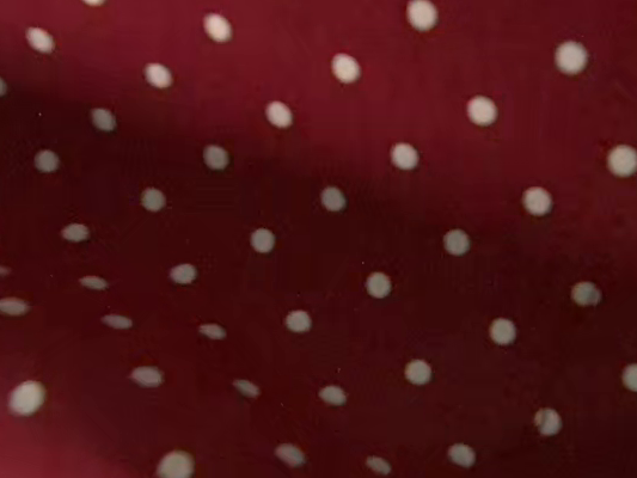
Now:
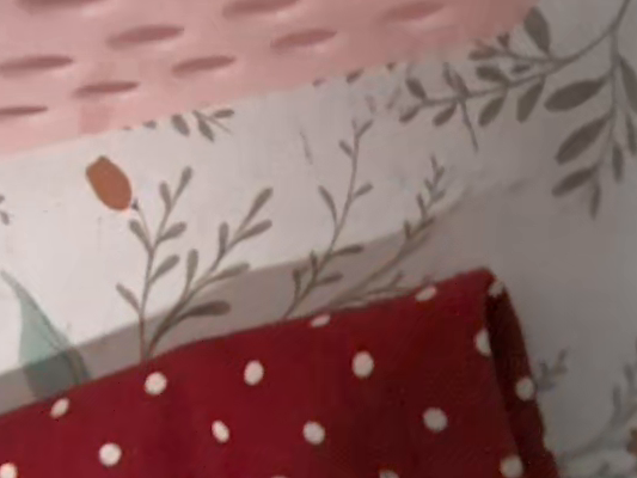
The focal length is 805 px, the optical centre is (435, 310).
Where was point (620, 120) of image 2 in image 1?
out of view
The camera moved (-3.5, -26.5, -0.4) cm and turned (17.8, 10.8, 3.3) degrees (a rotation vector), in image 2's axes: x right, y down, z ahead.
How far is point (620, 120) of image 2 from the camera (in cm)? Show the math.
Match in image 1: out of view, so can't triangulate
Estimated depth ~ 12.5 cm
